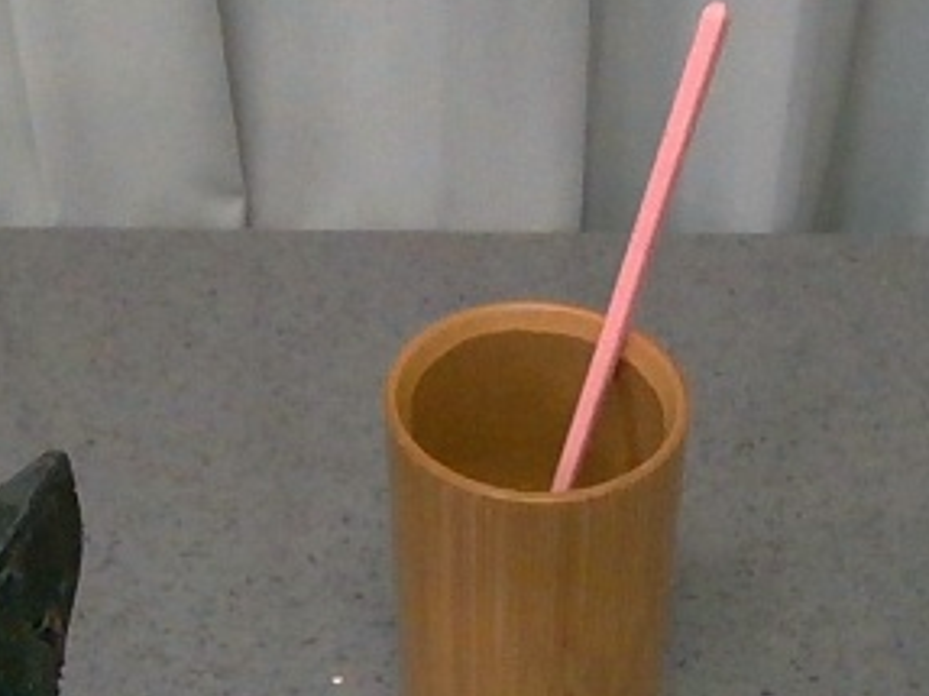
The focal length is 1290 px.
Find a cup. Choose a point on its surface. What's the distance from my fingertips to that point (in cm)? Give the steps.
Where the fingertips would meet: at (577, 486), depth ≈ 10.0 cm
Cup: at (529, 587), depth ≈ 33.0 cm
Forward = object depth − fingertip depth = 33.0 − 10.0 = 23.0 cm
Right of the fingertips ≈ 0.6 cm
Down from the fingertips ≈ 7.8 cm
Straight-line distance = √(forward² + right² + down²) = √(23.0² + 0.6² + 7.8²) = 24.3 cm
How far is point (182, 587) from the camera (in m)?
0.456
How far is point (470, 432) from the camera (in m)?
0.386
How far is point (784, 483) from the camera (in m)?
0.502
